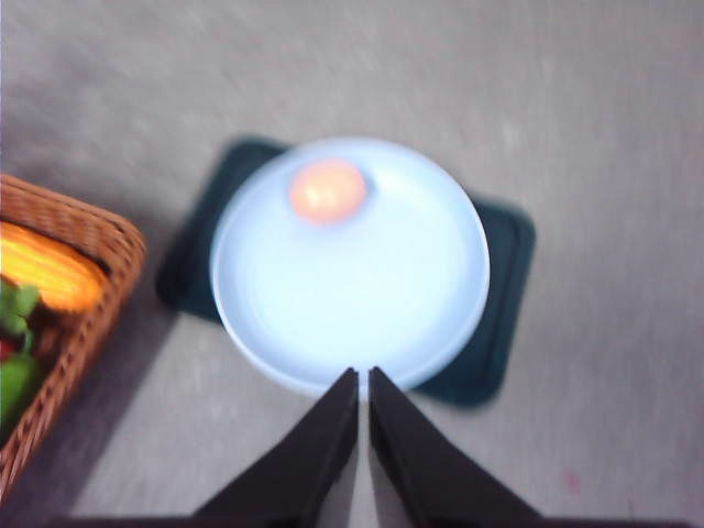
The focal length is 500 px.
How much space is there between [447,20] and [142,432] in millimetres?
467

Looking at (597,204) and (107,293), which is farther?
(597,204)

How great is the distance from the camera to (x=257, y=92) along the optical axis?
475 millimetres

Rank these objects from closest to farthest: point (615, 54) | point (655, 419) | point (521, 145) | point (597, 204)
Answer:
1. point (655, 419)
2. point (597, 204)
3. point (521, 145)
4. point (615, 54)

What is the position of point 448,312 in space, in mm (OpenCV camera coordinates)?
(62, 36, 357)

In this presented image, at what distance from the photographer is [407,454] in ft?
0.265

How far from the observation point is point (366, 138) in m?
0.450

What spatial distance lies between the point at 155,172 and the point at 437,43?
0.977ft

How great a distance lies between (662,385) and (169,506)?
1.113ft

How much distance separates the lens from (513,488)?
32.0 cm

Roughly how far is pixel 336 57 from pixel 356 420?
1.508ft

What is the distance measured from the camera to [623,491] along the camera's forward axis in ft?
1.044

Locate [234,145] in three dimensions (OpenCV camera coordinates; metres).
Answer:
(-0.112, -0.103, 0.440)

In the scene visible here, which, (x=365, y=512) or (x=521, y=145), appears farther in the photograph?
(x=521, y=145)

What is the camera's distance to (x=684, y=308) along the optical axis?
0.372m

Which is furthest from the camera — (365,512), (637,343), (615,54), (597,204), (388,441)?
(615,54)

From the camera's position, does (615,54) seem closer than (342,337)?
No

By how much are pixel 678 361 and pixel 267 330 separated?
0.293 meters

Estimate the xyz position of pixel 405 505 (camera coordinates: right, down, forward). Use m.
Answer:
(0.006, 0.035, 0.071)

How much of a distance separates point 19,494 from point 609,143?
52.4 cm

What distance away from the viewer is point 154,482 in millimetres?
324

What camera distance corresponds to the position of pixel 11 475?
275 mm

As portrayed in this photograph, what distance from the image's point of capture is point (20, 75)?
0.491 m
